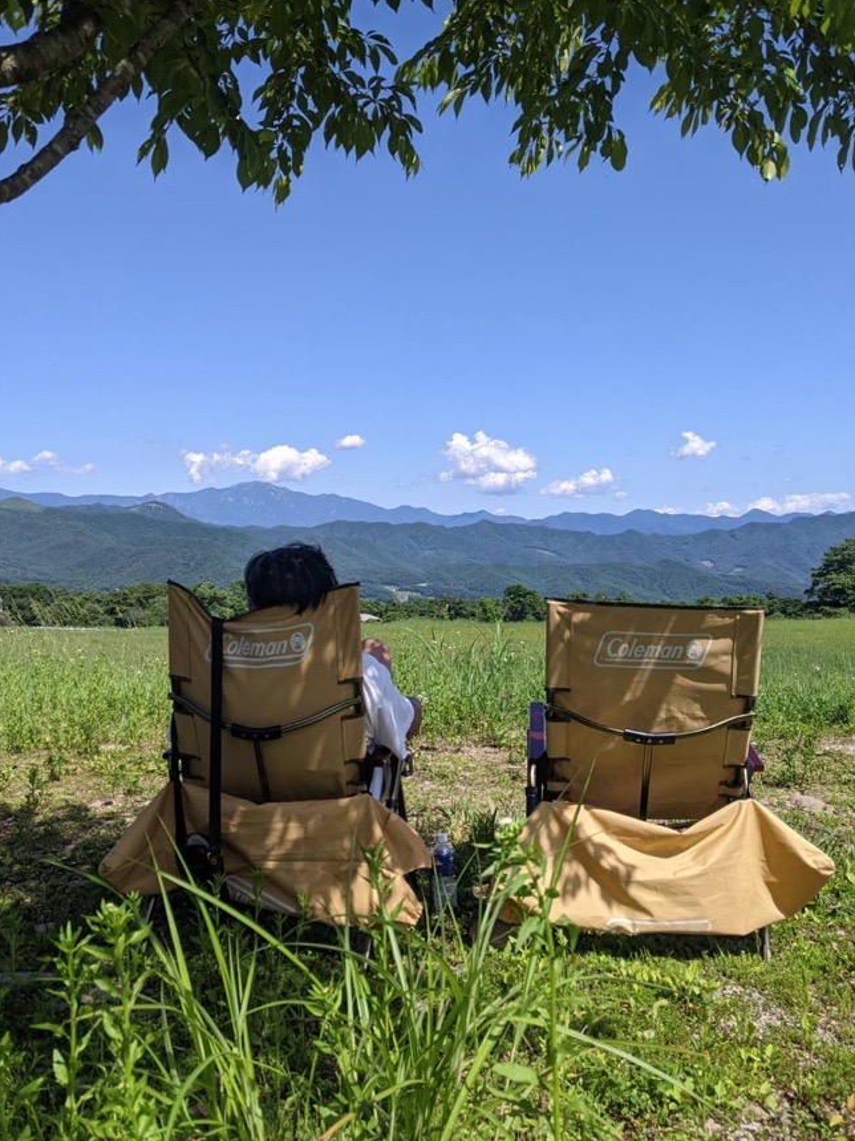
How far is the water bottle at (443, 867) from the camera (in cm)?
331.8
